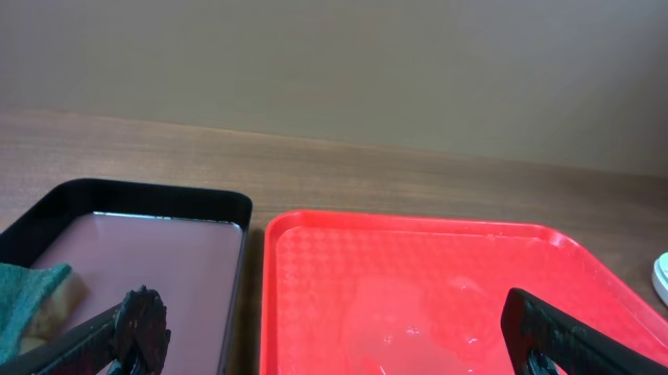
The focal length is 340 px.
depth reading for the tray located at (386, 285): 33.4 cm
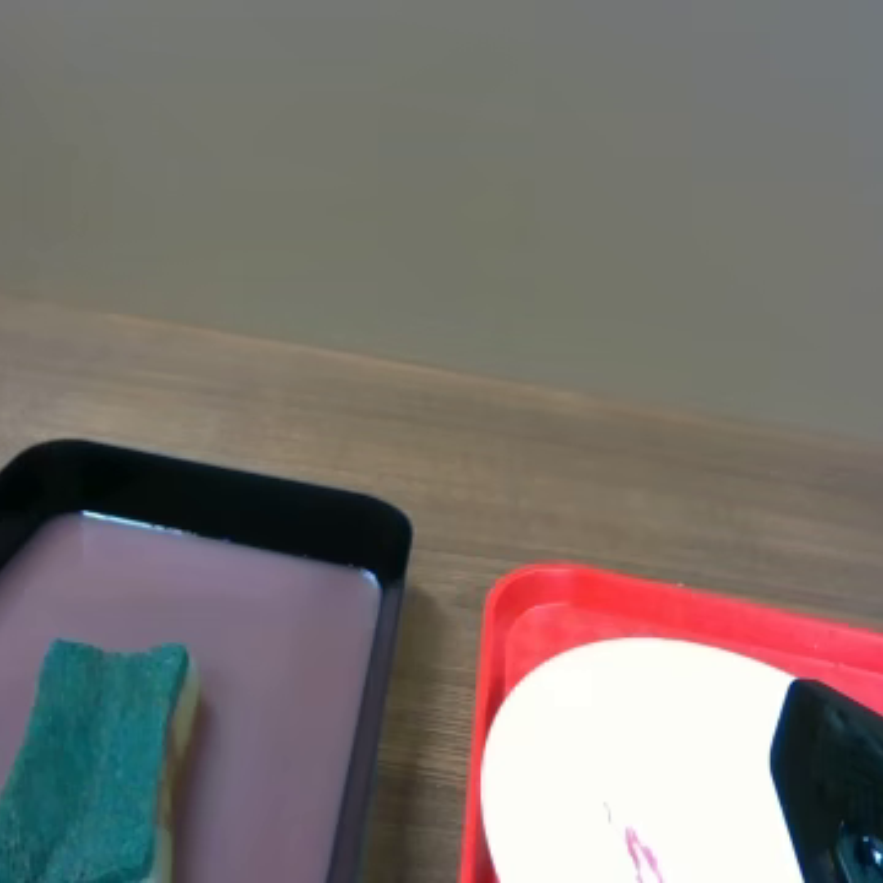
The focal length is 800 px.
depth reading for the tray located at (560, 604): 38.3 cm
